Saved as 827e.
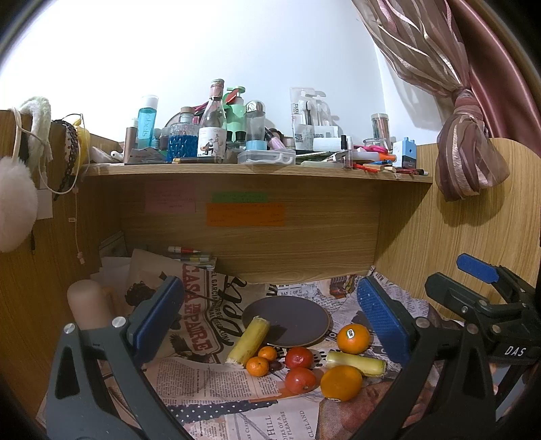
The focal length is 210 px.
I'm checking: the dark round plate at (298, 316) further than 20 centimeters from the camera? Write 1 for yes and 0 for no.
1
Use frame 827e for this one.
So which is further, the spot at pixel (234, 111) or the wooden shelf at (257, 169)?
The spot at pixel (234, 111).
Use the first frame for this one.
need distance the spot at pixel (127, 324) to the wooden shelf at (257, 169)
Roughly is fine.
28 centimeters.
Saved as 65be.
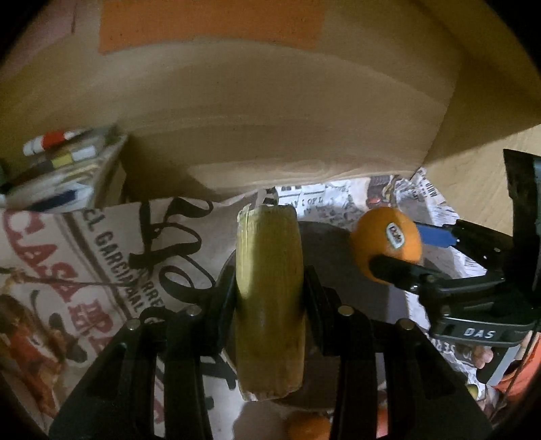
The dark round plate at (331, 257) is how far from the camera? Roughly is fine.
21 centimeters.
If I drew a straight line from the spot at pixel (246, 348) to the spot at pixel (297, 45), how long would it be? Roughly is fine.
24 centimeters.
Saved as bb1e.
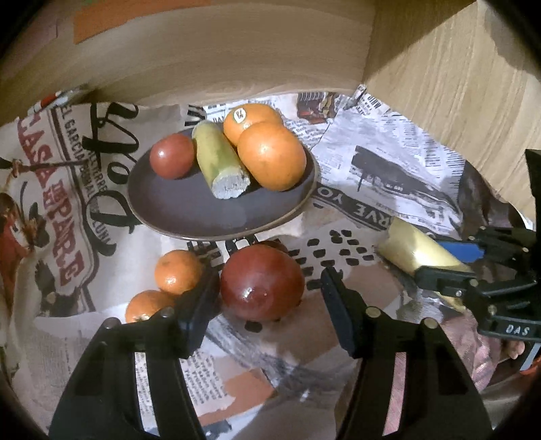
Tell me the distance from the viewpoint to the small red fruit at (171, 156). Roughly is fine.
17 centimeters.
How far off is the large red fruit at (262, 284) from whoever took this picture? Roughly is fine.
10 centimeters.
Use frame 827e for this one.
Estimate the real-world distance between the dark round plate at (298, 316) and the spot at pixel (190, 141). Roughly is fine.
43 centimeters.
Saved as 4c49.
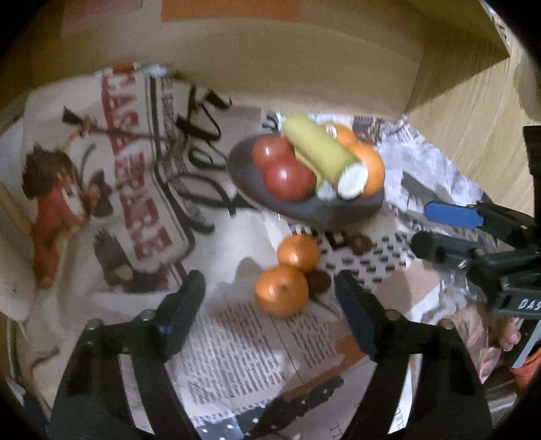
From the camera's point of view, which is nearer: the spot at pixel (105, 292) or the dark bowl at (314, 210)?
The spot at pixel (105, 292).
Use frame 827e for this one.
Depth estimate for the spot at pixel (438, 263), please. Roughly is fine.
36 centimeters.
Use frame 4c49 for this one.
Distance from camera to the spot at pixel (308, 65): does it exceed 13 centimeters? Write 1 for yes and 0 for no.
1
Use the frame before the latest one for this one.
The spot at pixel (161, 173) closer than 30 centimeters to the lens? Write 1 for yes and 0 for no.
1
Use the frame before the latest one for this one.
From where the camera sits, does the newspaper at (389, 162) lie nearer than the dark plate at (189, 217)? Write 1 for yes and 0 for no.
0
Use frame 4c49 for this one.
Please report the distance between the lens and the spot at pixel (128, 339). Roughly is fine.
5 centimeters.
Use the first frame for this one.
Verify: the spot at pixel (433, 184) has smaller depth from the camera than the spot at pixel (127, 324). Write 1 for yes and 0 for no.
0
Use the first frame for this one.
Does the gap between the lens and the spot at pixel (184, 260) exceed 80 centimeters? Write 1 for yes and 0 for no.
0
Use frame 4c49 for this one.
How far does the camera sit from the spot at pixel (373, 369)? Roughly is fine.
11 centimeters.
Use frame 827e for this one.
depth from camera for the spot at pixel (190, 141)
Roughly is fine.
33 centimeters.
